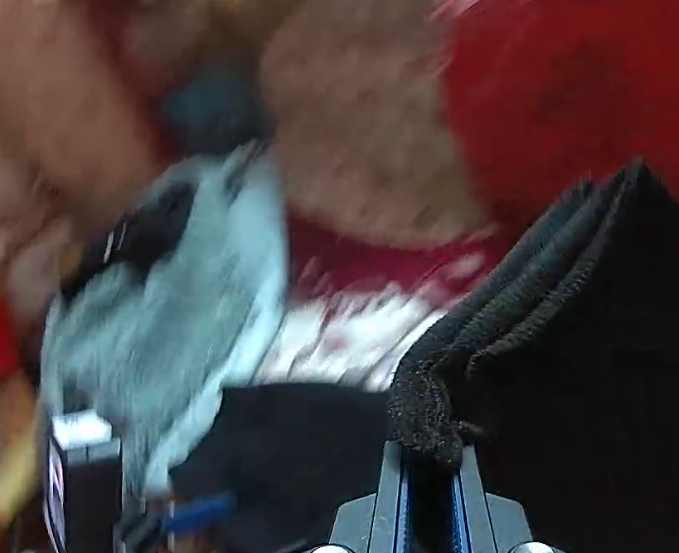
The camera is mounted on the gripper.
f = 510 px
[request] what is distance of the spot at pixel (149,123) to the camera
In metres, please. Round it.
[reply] 1.12 metres
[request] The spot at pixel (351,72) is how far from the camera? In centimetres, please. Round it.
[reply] 79 centimetres
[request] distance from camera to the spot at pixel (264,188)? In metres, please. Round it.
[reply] 0.77 metres
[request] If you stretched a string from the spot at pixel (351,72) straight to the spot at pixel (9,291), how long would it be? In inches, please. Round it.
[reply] 51 inches
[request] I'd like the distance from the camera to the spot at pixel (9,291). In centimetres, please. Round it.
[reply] 140 centimetres
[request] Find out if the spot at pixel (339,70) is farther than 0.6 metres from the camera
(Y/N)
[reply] Y
